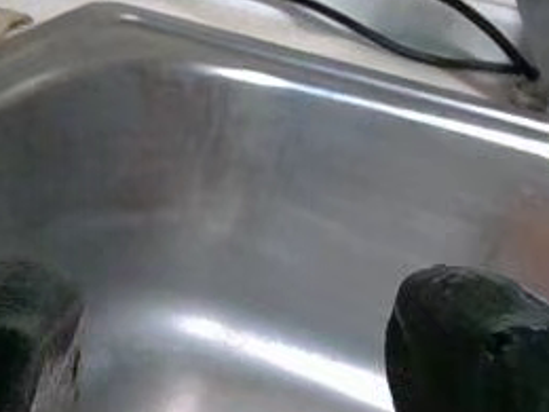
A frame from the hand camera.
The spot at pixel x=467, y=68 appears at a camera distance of 521 millimetres.
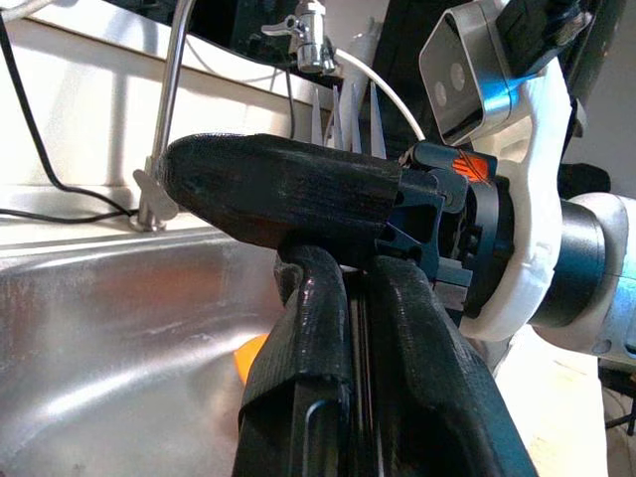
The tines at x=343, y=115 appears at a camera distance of 697 millimetres.
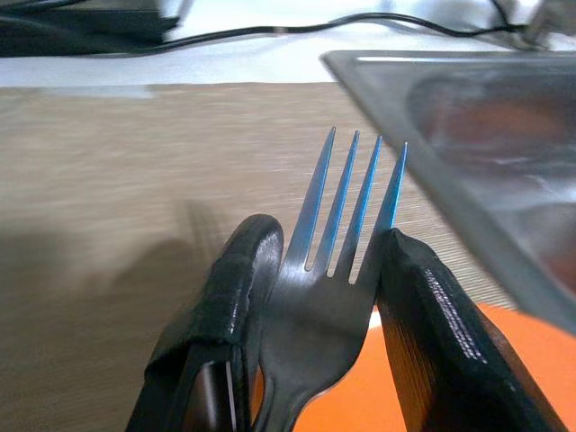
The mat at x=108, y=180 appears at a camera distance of 196 millimetres.
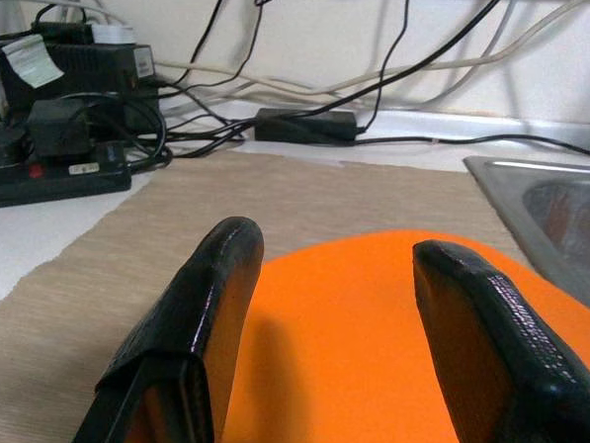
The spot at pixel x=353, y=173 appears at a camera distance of 452 millimetres.
